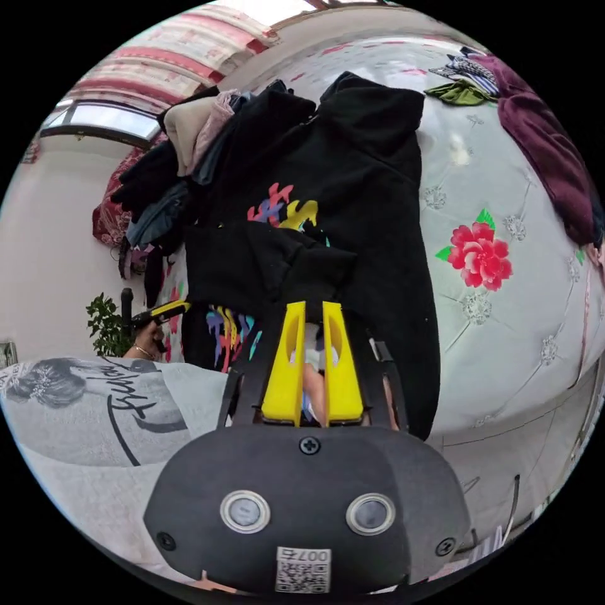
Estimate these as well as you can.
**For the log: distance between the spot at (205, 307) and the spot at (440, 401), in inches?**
Approximately 22.9 inches

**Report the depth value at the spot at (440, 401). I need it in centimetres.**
Approximately 17.0 centimetres

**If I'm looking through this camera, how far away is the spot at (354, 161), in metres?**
Approximately 0.217 metres

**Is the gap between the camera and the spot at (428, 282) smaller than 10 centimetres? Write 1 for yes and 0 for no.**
0

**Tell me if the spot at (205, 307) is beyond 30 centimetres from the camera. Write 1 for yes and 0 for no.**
1

